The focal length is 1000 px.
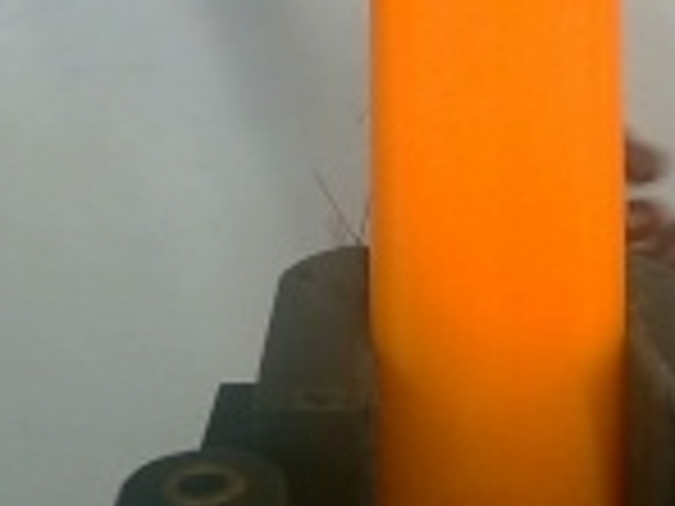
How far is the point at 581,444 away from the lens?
79 mm

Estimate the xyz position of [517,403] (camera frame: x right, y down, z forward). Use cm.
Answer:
(1.4, 1.2, 7.8)

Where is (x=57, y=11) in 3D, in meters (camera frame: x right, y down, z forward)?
(-0.054, -0.047, 0.203)

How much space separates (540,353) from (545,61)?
0.074ft

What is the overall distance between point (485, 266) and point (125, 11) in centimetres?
14.3

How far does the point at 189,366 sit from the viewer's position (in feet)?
0.608

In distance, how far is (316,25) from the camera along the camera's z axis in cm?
19.7

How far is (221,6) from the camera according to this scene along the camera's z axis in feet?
0.656

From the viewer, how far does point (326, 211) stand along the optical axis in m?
0.189

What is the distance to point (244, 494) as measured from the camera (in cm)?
7.0

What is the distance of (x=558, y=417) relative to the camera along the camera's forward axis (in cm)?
7.9

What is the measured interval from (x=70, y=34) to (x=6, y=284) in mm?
51

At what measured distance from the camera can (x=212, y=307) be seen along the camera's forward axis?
187 millimetres

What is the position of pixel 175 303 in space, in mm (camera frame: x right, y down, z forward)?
(-30, 10, 188)

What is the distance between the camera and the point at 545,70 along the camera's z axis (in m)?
0.076
